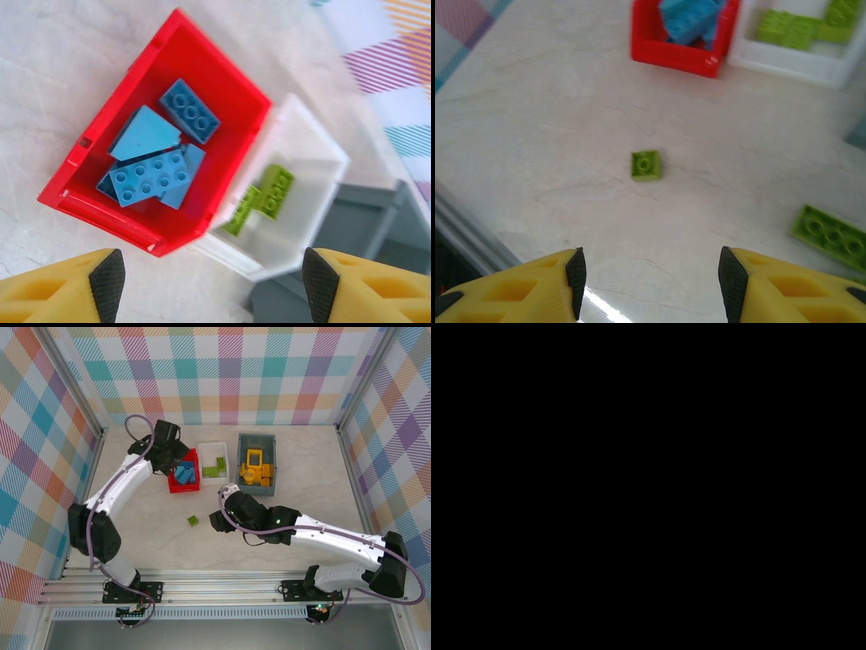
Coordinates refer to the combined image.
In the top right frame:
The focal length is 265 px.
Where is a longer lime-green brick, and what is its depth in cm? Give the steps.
Position in the image: (832, 237)
Opposite edges: (827, 253), (842, 221)
Apparent size = sqrt((842 - 827)**2 + (253 - 221)**2) = 35 px
Physical size ~ 3.2 cm
Distance = focal length * physical size / apparent size = 265 * 3.2 / 35 = 24.2 cm
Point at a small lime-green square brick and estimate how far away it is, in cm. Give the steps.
Position in the image: (646, 164)
Opposite edges: (631, 165), (661, 165)
Apparent size = 661 - 631 = 30 px
Physical size ~ 3.5 cm
Distance = focal length * physical size / apparent size = 265 * 3.5 / 30 = 30.9 cm
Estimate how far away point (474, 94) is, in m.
0.458
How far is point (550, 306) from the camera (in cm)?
6.3
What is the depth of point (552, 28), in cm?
46.3
